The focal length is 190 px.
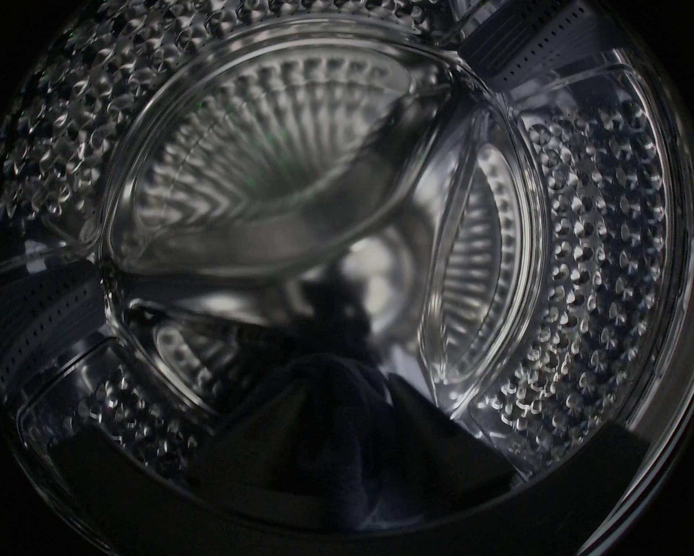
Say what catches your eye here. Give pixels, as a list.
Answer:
- dimpled drum wall (599, 240)

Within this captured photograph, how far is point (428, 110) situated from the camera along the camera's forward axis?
12.0 centimetres

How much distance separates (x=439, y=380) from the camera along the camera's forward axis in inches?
7.59

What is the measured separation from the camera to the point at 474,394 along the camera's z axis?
0.204 meters

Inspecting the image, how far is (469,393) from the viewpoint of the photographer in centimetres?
20.5

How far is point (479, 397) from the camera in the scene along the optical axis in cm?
19.7
